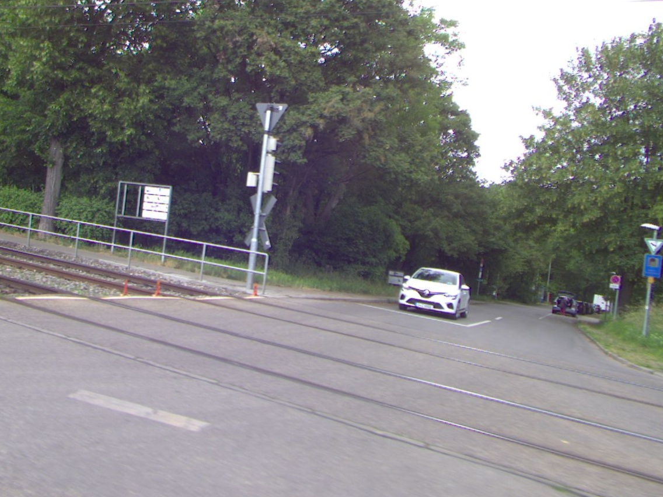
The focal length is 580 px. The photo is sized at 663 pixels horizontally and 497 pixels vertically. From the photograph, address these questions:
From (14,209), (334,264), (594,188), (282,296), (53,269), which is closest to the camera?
(53,269)

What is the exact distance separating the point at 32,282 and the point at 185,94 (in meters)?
8.65

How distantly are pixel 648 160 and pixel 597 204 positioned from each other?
6809 millimetres

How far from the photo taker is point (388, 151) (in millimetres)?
19028

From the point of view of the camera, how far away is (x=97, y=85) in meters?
17.8

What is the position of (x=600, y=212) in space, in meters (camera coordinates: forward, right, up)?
(33.92, 14.45, 1.92)

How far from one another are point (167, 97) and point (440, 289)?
10163 mm

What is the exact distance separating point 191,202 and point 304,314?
33.2ft

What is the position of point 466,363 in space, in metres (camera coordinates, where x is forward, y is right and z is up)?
(9.18, 1.99, -1.66)

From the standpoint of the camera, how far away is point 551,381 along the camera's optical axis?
29.0ft

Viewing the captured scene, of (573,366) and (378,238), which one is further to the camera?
(378,238)

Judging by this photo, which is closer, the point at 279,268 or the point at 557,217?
the point at 279,268

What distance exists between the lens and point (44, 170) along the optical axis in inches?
851

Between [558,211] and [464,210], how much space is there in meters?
7.15

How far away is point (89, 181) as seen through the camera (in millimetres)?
18656

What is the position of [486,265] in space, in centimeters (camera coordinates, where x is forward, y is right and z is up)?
(5753, 1439, -154)

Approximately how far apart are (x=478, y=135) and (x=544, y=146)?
232 inches

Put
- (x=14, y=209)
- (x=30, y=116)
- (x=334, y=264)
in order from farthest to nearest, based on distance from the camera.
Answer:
1. (x=334, y=264)
2. (x=14, y=209)
3. (x=30, y=116)

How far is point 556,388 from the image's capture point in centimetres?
830

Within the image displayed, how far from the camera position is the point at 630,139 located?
35.6 metres

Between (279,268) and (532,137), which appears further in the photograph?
(532,137)

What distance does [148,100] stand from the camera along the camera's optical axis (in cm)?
1654

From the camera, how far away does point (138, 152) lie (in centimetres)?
1817
